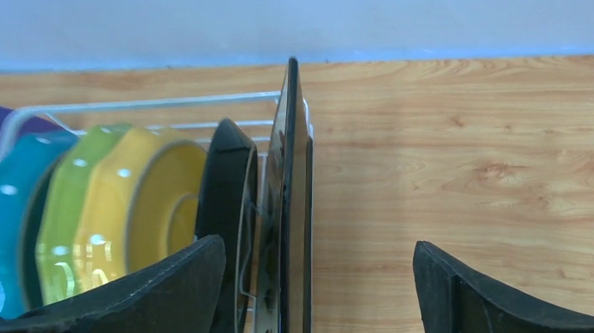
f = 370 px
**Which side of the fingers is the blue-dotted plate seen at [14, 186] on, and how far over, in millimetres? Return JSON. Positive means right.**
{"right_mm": -216}

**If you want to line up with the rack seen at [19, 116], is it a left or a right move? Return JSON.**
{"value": "left"}

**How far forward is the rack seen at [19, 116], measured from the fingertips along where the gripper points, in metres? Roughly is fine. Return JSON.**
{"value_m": 0.22}

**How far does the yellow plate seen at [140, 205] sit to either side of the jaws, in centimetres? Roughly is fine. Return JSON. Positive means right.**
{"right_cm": -12}

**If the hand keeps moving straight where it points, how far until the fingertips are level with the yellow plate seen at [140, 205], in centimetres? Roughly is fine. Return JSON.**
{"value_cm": 8}

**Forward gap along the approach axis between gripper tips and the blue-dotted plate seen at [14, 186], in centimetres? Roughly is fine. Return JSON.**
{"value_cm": 9}

